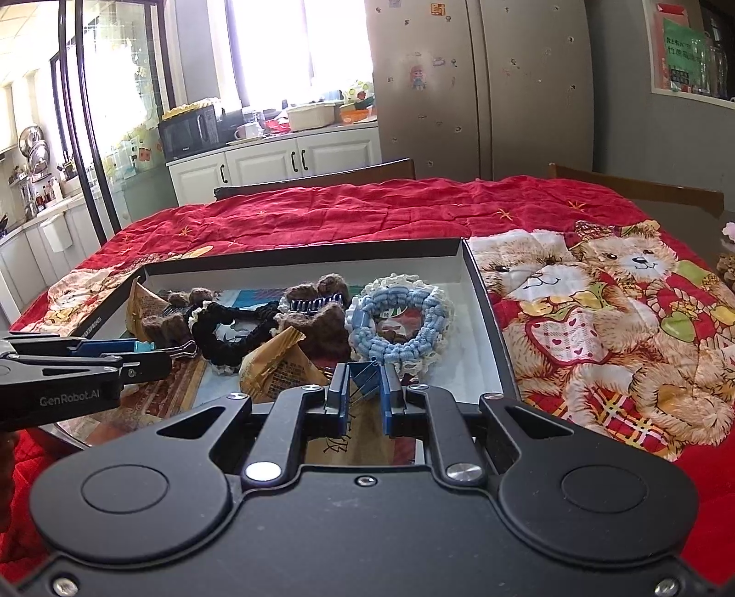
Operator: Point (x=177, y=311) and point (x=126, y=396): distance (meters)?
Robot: 0.08 m
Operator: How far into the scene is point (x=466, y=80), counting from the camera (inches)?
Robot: 42 in
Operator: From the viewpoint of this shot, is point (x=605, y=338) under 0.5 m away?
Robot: yep
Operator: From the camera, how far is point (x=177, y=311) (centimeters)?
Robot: 23 cm
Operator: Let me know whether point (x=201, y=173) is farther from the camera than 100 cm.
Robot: yep
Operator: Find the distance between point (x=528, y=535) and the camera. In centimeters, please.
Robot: 4 cm
